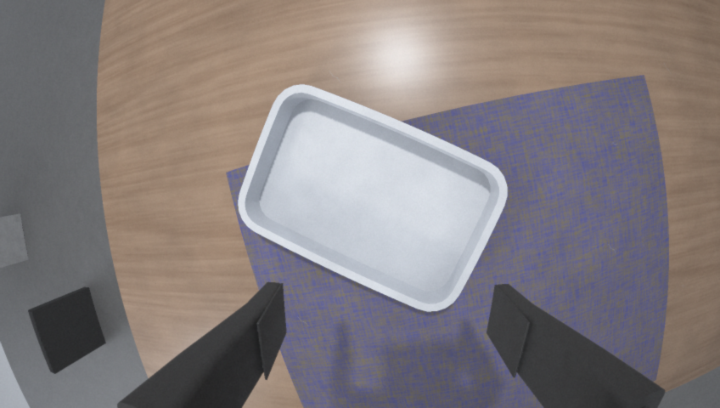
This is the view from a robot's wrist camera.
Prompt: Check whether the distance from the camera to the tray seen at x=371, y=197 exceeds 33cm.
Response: No.

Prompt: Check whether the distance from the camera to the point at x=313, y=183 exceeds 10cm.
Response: Yes.

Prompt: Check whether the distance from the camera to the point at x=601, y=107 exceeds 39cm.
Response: No.

